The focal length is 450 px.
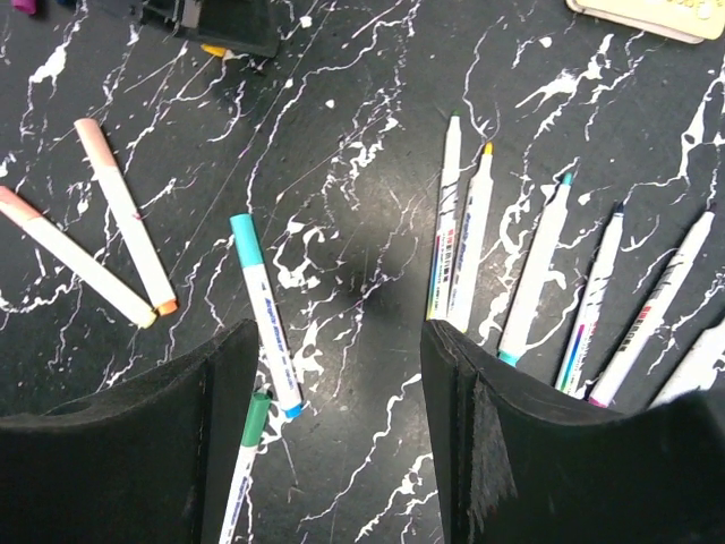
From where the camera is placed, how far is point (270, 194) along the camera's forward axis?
0.857 feet

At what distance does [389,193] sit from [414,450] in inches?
6.06

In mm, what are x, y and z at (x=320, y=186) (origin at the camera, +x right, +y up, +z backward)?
(-25, 52, -259)

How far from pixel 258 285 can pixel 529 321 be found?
0.508 feet

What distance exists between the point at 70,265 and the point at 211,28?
6.41 inches

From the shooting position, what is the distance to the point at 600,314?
256 millimetres

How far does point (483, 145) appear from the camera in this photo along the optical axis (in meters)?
0.253

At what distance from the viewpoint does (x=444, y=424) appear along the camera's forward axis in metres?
0.111

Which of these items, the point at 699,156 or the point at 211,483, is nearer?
the point at 211,483

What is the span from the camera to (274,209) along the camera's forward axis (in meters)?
0.262

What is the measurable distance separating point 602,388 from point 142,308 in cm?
27.1

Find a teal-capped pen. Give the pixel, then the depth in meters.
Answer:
(264, 312), 0.257 meters

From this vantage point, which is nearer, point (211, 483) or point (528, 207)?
point (211, 483)

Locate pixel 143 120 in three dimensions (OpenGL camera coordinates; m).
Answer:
(-0.130, 0.092, -0.262)

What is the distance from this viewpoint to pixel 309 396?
0.269 m

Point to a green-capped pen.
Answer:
[244,455]

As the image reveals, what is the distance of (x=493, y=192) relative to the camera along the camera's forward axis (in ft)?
0.835

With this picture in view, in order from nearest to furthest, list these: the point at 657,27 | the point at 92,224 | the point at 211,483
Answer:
1. the point at 211,483
2. the point at 657,27
3. the point at 92,224

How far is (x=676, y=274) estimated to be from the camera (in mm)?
244
